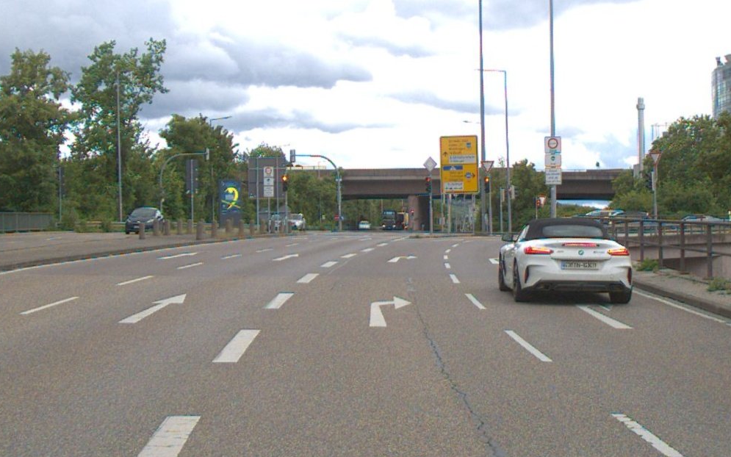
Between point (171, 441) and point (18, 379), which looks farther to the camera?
point (18, 379)

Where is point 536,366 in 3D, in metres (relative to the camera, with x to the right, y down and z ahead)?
(1.64, 1.26, 11.36)

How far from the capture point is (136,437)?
7974 mm

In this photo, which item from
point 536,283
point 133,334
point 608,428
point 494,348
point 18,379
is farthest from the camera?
point 536,283

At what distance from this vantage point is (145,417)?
8.58m

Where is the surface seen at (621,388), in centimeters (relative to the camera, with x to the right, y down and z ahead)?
(217, 129, 1000)

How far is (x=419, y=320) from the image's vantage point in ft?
52.1

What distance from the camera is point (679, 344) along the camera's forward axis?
13.2 m

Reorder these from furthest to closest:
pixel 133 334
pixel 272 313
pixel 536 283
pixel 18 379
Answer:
pixel 536 283
pixel 272 313
pixel 133 334
pixel 18 379

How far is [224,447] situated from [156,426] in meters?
0.97

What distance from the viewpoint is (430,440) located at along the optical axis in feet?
25.8

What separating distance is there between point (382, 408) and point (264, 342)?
4.59 m

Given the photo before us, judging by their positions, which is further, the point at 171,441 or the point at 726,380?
the point at 726,380

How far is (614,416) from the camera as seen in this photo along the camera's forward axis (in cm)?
861

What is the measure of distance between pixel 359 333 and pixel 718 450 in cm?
721

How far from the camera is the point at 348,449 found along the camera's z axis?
24.7 ft

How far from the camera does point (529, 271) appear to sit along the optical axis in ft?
58.9

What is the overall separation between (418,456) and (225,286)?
1505 cm

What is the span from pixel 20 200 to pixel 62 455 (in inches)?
2628

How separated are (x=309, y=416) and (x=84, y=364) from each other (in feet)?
11.8

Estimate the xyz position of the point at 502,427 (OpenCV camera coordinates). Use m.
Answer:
(0.96, 1.32, 8.27)

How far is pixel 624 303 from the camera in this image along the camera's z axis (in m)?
18.5

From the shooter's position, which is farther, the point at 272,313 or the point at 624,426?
the point at 272,313
